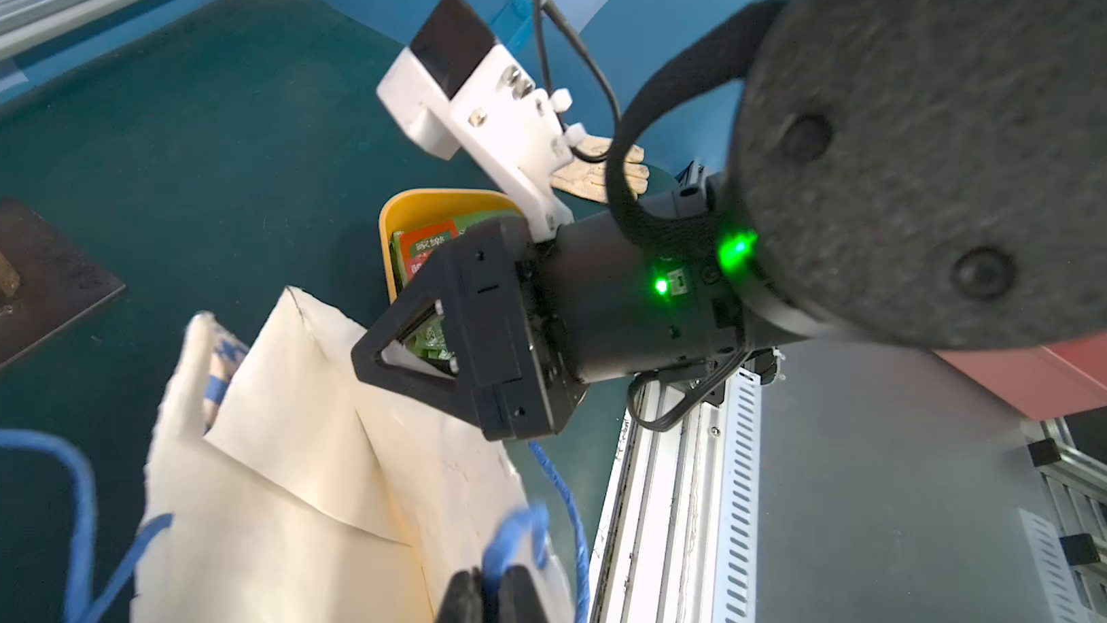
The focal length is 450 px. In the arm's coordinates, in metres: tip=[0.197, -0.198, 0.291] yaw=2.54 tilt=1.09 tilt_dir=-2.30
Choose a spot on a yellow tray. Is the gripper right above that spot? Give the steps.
Yellow tray: at (418, 208)
Going straight down, the gripper lands at: (492, 565)
Offset right in the image ≈ -0.021 m
Offset up in the image ≈ 0.333 m
Image right, in the arm's axes = (cos(yaw), sin(yaw)) = (cos(2.54), sin(2.54)) = (-0.824, 0.566)
Image up, in the arm's axes = (-sin(yaw), cos(yaw)) = (-0.566, -0.824)
Move = offset right × image right + offset up × image up = -0.021 × (-0.824, 0.566) + 0.333 × (-0.566, -0.824) = (-0.171, -0.286) m
Goal = tip + move = (0.197, -0.198) + (-0.171, -0.286) = (0.026, -0.484) m
Length of the move = √((-0.171)² + (-0.286)²) = 0.333 m
Lined up (within 0.02 m)? 0.333 ≥ 0.02, so no
